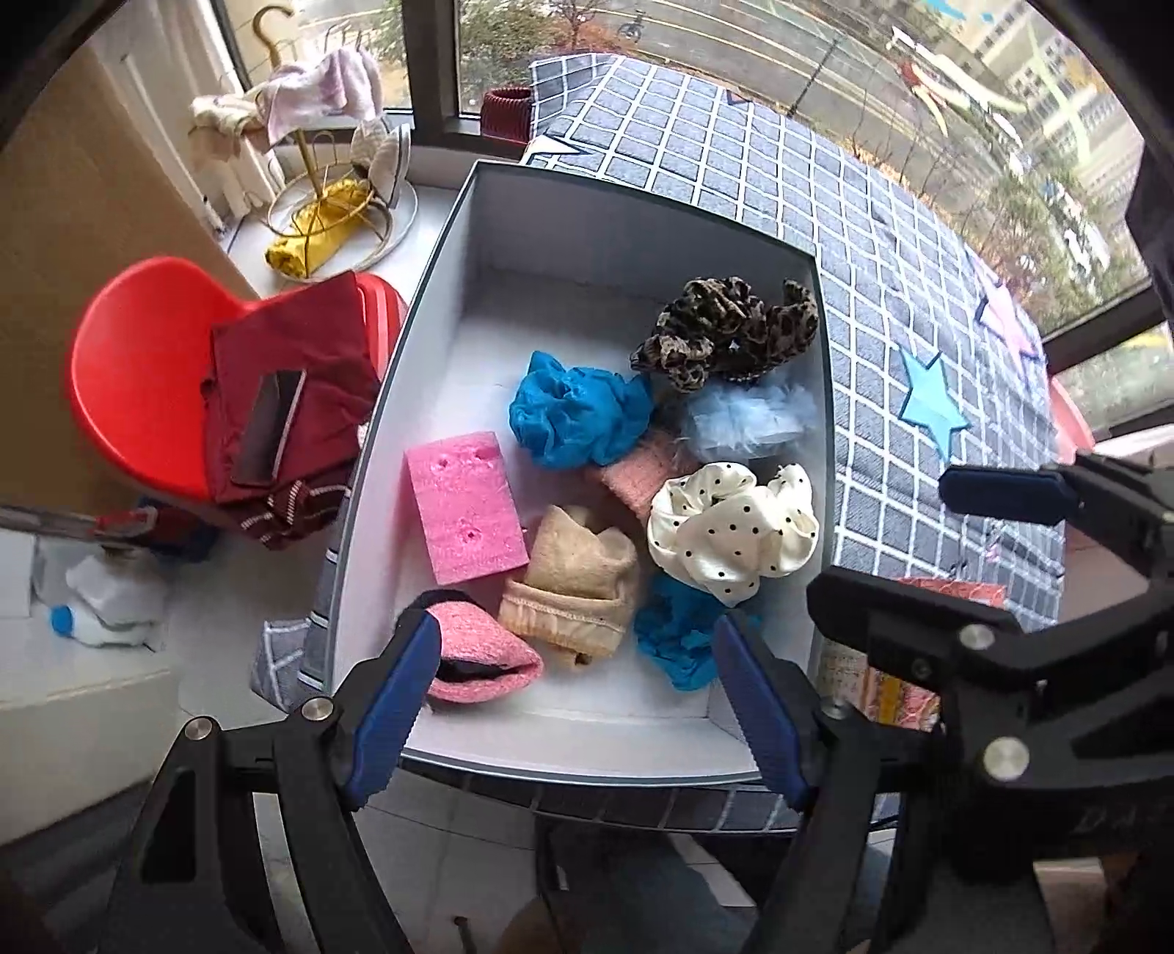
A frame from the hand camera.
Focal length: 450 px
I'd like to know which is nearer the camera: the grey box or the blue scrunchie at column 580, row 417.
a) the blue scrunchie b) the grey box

a

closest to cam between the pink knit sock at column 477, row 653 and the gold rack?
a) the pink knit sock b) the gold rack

a

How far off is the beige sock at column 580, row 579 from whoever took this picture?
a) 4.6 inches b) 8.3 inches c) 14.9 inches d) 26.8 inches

b

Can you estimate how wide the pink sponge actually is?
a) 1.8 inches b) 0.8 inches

a

